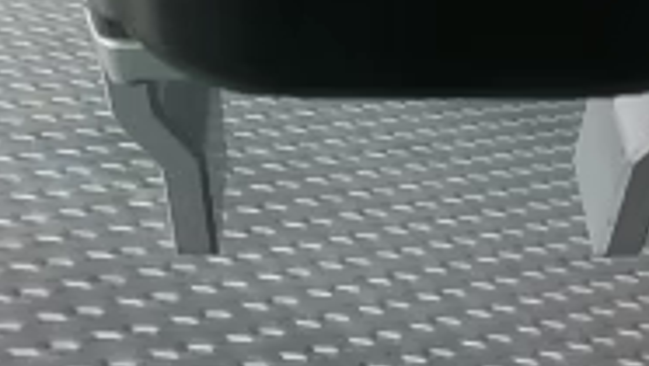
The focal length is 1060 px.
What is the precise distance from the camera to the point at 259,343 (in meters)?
0.37

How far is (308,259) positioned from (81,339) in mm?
102

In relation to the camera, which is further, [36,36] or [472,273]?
[36,36]

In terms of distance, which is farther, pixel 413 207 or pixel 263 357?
pixel 413 207

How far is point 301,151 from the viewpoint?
0.49 metres

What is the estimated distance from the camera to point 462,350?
0.39 m

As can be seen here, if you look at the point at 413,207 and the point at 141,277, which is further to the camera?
the point at 413,207

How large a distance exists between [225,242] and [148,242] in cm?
3.0

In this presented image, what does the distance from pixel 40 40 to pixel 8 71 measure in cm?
3.8

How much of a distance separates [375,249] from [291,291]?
0.05 m

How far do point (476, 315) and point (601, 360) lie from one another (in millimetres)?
50

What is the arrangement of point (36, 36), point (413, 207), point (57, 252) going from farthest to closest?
point (36, 36) → point (413, 207) → point (57, 252)

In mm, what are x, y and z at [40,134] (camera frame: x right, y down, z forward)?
(-121, -21, 453)

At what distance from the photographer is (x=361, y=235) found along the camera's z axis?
1.446 ft

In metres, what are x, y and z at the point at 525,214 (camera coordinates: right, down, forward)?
(0.092, 0.014, 0.486)

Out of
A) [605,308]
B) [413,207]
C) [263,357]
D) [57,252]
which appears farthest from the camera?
[413,207]

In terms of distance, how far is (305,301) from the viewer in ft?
1.29

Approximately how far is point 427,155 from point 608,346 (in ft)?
0.46

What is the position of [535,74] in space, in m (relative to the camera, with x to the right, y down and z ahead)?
(0.020, -0.010, 0.098)

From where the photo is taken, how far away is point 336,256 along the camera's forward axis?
0.42 meters

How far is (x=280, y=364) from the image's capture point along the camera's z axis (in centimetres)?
36.1

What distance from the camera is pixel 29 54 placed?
513 millimetres

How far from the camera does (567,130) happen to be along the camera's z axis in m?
0.57
